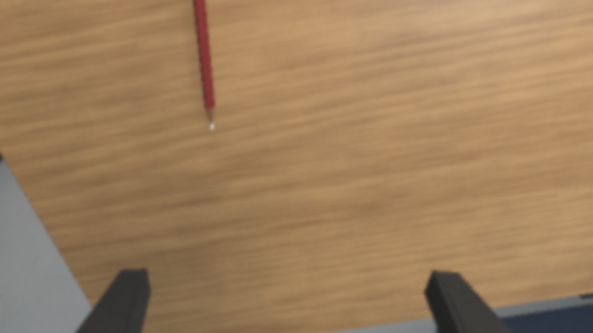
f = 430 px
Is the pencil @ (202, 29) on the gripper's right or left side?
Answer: left
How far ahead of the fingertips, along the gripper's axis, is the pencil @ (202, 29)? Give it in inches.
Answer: 7.3
